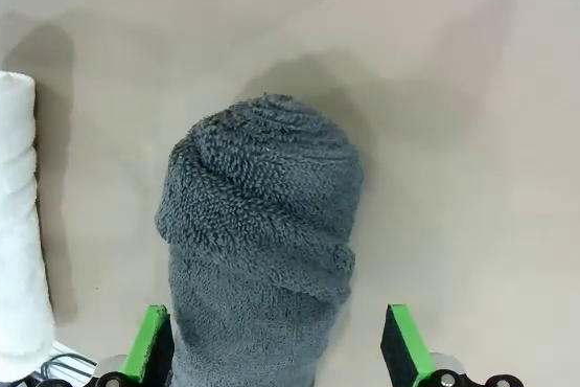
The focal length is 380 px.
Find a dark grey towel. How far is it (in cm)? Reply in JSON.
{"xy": [259, 273], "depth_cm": 12.3}
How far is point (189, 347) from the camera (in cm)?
14.3
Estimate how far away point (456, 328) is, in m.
0.197
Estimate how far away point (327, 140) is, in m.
0.124
